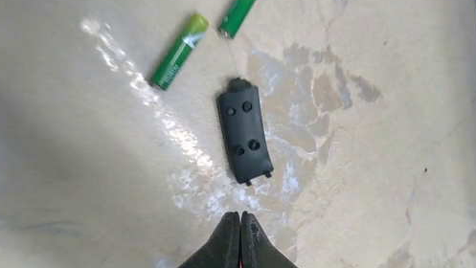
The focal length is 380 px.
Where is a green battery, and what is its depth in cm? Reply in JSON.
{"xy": [192, 31], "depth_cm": 19.4}
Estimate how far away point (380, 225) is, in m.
0.324
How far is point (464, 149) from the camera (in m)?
0.356
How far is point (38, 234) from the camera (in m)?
0.192
